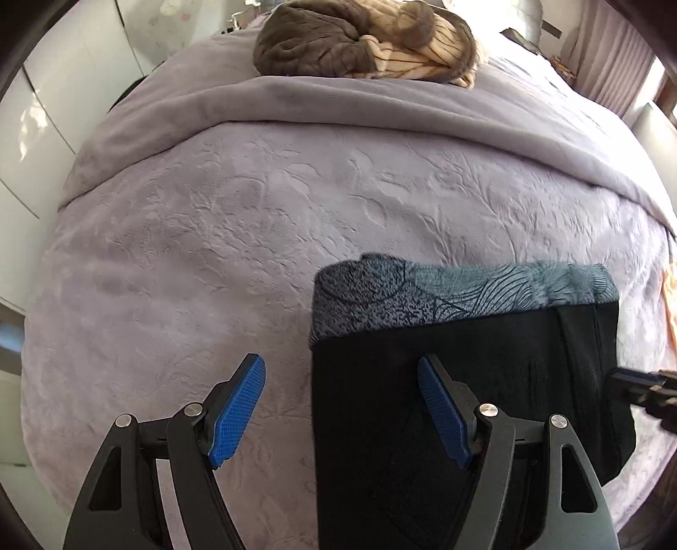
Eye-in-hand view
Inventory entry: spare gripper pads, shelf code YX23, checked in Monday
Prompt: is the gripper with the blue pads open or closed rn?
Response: Open, jaws apart

Prompt: Tell me the distance between pixel [279, 186] and the lilac bedspread located at [254, 237]. I need it in inches.
Response: roughly 2.2 inches

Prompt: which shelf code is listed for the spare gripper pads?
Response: The shelf code is YX23.

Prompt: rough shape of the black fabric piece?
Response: It's roughly rectangular.

Prompt: Checking: how far is pixel [432, 393] from my camera right now? I need it in inches.
Response: I'd estimate 3.8 inches.

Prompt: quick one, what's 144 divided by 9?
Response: 144 divided by 9 is 16.

Prompt: Depth of the lilac bedspread located at [254, 237] from the viewer? I need it in inches.
Response: Looks like 8.0 inches.

Prompt: What's the z-distance of pixel [458, 443] from the camera? I need it in inches.
Response: I'd estimate 2.6 inches.

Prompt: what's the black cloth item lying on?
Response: It's lying on the pale purple-grey bedspread.

